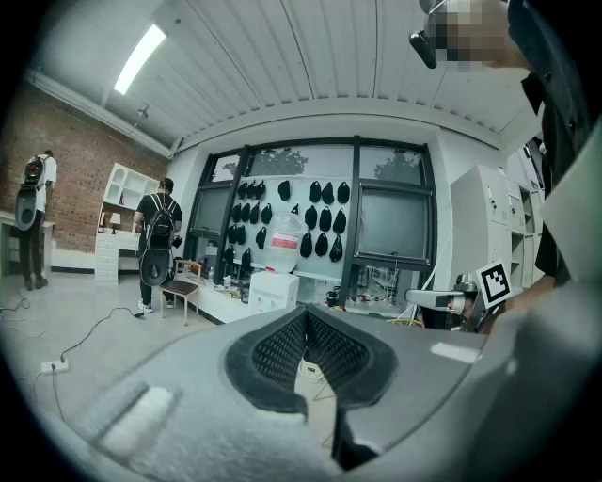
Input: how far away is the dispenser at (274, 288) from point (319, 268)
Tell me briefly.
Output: A string stretched from point (319, 268) to the dispenser at (274, 288) would measure 0.75 m.
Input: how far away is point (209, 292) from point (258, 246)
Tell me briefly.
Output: A string stretched from point (258, 246) to point (209, 292) would measure 0.86 m.
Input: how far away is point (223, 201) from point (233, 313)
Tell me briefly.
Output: A string stretched from point (233, 313) to point (223, 201) would measure 1.62 m.
